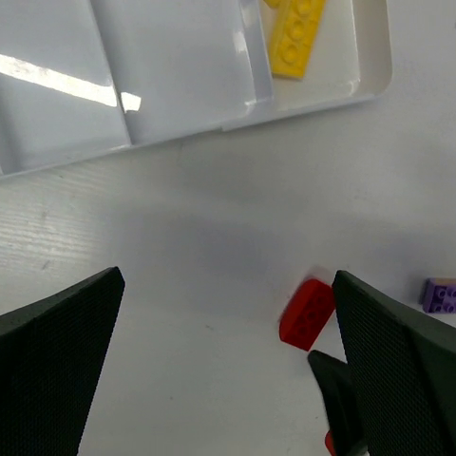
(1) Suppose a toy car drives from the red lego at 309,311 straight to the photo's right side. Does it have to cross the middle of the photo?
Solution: no
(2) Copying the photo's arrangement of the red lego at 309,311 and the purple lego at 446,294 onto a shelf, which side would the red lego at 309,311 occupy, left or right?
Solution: left
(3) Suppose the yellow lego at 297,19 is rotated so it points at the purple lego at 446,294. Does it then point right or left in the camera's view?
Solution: right
